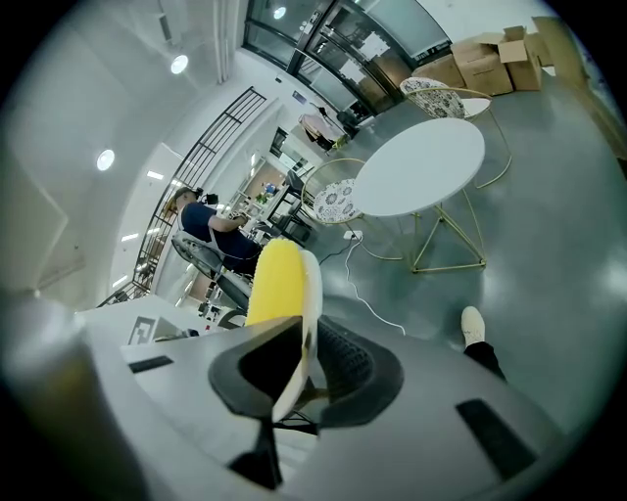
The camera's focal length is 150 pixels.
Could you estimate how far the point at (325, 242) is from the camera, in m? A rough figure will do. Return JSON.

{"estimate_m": 1.8}

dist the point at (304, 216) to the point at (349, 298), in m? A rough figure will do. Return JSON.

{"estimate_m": 1.8}

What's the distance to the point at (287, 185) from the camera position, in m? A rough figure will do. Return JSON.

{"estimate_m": 2.1}

